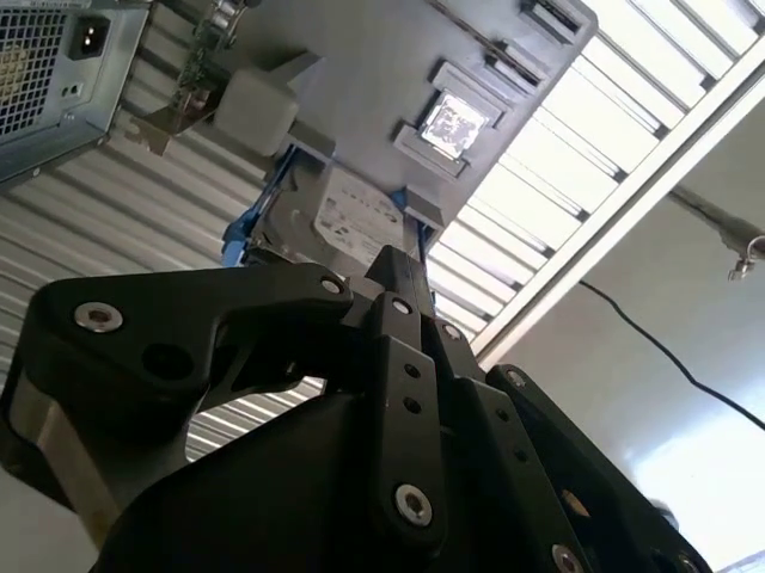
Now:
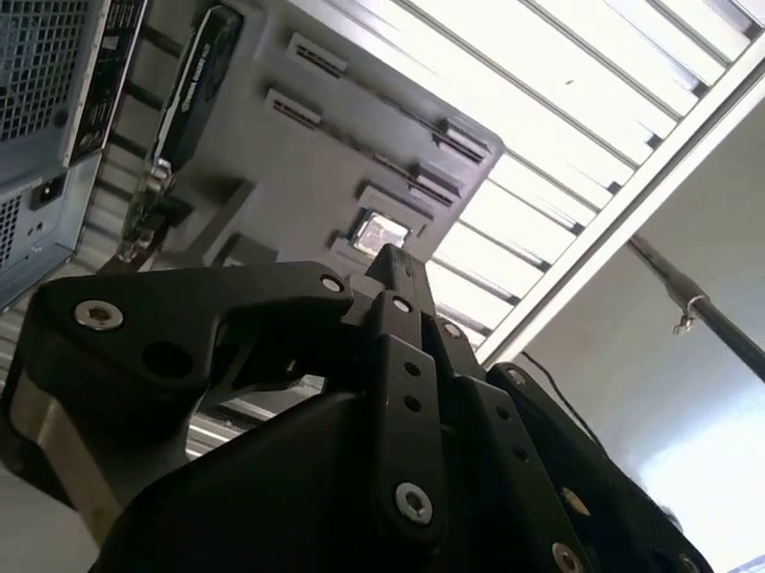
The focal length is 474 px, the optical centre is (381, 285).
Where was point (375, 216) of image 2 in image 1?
[450, 100]
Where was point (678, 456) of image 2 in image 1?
[679, 450]
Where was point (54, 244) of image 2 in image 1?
[85, 121]
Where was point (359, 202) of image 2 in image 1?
[432, 83]
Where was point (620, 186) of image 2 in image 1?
[715, 82]
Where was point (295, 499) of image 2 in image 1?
on the gripper
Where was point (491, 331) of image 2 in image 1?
[554, 252]
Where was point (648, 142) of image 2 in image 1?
[753, 28]
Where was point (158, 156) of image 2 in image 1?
out of view
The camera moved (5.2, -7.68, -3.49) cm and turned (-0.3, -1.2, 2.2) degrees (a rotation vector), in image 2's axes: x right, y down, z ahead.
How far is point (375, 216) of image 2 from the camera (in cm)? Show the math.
Same point in image 1: (450, 100)
Lens distortion: small
With the camera's turn undone = (450, 100) rotated by (0.3, 1.2, -2.2) degrees = (453, 94)
Shift in y = 94 - 216 = -122 px
Pixels from centre = 94 - 285 = -191 px
Depth = (focal length * move down - pixels from centre * move ahead) / shift = (474 * (-7.68) - (-191) * (-3.49)) / (-122) = (-3640.32 - 666.59) / (-122) = -4306.91 / (-122) = 35.3 cm
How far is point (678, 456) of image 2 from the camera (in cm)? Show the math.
Same point in image 1: (679, 450)
Lens distortion: small
With the camera's turn undone = (679, 450) rotated by (0.3, 1.2, -2.2) degrees = (699, 438)
Shift in x = 699 - 678 = 21 px
Pixels from centre = 699 - 381 = 318 px
Depth = (focal length * move right - pixels from centre * move ahead) / shift = (474 * 5.2 - 318 * (-3.49)) / 21 = (2464.8 - (-1109.82)) / 21 = 3574.62 / 21 = 170.2 cm
